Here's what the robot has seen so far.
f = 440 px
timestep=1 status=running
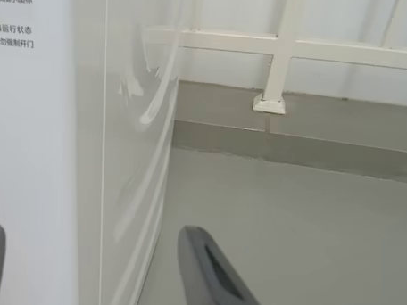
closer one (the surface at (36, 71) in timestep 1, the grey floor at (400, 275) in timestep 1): surface at (36, 71) in timestep 1
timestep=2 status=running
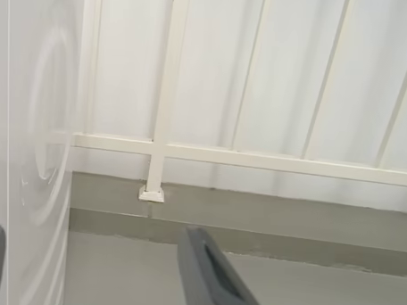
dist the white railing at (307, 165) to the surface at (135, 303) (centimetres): 66.0
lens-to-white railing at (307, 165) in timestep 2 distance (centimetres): 134.9
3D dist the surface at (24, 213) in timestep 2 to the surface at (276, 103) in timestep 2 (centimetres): 109.3
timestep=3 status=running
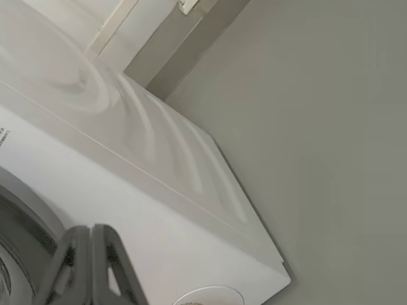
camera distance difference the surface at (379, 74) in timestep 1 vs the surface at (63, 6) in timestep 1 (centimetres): 110.3
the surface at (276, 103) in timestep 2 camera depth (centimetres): 142.5
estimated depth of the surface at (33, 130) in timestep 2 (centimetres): 42.9
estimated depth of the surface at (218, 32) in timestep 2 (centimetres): 135.6
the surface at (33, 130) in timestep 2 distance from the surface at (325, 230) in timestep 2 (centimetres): 105.7
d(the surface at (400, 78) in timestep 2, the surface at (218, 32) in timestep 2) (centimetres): 53.2
